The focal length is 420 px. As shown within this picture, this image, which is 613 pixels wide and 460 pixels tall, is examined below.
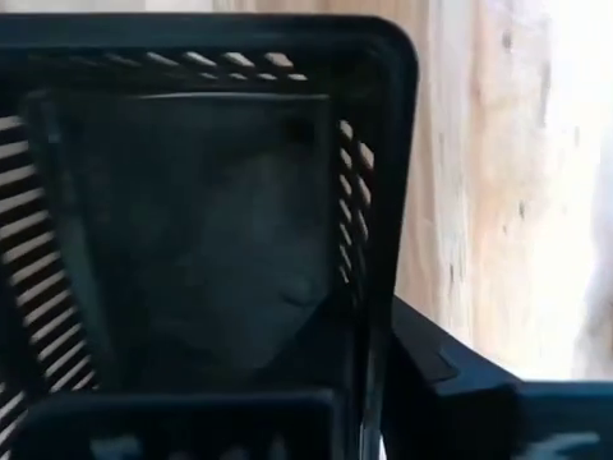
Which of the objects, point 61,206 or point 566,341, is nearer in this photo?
point 61,206

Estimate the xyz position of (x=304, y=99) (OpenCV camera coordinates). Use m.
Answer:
(0.000, -0.039, 0.123)

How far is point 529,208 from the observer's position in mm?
145

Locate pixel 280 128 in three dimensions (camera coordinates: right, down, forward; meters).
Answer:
(-0.008, -0.031, 0.127)

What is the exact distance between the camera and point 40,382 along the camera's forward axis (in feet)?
0.465

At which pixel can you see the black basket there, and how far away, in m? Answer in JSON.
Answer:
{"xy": [162, 230], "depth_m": 0.143}

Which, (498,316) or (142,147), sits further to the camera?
(498,316)

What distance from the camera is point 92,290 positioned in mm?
153

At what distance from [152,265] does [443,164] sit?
0.349ft

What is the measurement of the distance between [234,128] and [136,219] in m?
0.047

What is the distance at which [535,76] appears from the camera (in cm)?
12.7

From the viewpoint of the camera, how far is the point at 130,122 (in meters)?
0.127

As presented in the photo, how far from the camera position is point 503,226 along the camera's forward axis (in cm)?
14.7

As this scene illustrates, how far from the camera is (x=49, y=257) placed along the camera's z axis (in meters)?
0.142

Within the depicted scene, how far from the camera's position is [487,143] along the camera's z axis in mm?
134

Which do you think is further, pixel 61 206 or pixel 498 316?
pixel 498 316

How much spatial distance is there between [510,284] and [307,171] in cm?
9.2

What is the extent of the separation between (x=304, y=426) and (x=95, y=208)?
129 mm
